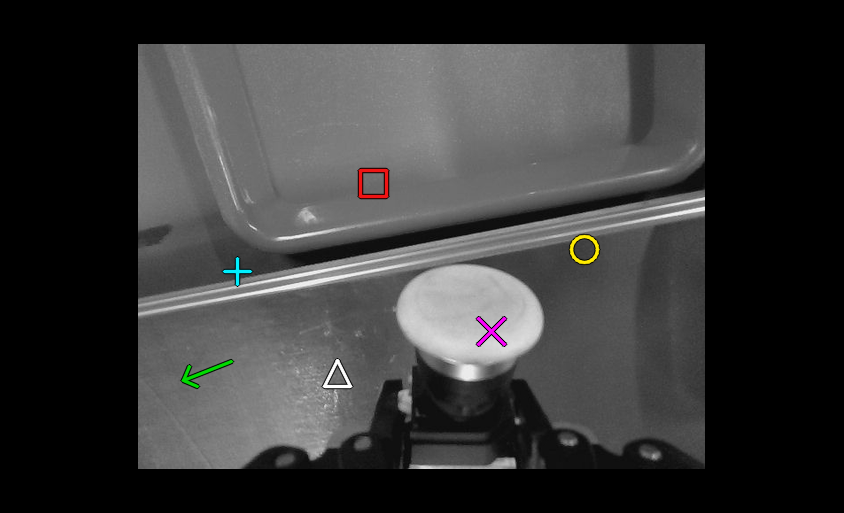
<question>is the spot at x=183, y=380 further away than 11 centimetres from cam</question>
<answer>Yes.</answer>
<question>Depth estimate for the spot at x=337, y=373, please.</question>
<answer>19.0 centimetres.</answer>
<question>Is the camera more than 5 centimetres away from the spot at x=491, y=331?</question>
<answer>Yes.</answer>
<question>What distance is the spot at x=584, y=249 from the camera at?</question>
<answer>17.2 centimetres.</answer>
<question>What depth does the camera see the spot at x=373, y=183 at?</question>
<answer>22.8 centimetres.</answer>
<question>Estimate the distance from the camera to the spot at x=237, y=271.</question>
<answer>24.8 centimetres.</answer>
